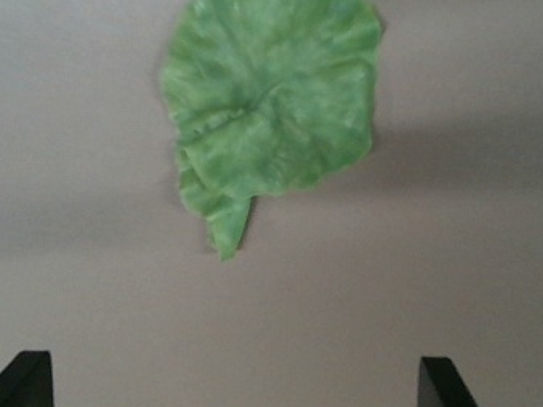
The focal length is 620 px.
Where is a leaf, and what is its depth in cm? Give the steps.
Pixel: (268, 74)
Edges: (176, 149), (367, 4)
Span in pixels = sqrt((367 - 176)**2 + (149 - 4)**2) = 240 px
Real span ~ 11.5 cm
Distance = focal length * real span / span in pixels = 620 * 11.5 / 240 = 29.7 cm
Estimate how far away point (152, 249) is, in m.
0.331
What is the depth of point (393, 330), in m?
0.338
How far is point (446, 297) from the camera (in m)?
0.330
